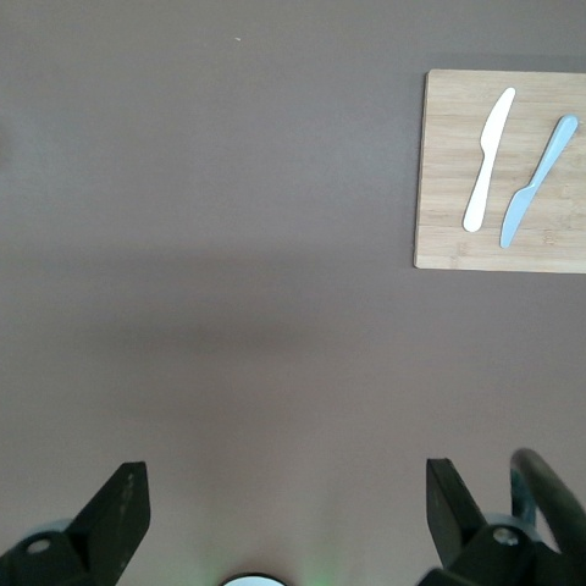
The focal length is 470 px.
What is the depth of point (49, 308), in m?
0.630
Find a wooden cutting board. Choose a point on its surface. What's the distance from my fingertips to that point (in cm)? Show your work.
Where the fingertips would meet: at (286, 467), depth ≈ 16.4 cm
Wooden cutting board: at (568, 235), depth ≈ 59.2 cm
Forward = object depth - fingertip depth = 59.2 - 16.4 = 42.8 cm
Right of the fingertips ≈ 32.6 cm
Down from the fingertips ≈ -13.6 cm
Total distance = sqrt(forward^2 + right^2 + down^2) = sqrt(42.8^2 + 32.6^2 + (-13.6)^2) = 55.5 cm
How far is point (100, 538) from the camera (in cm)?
11.7
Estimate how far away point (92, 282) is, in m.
0.622
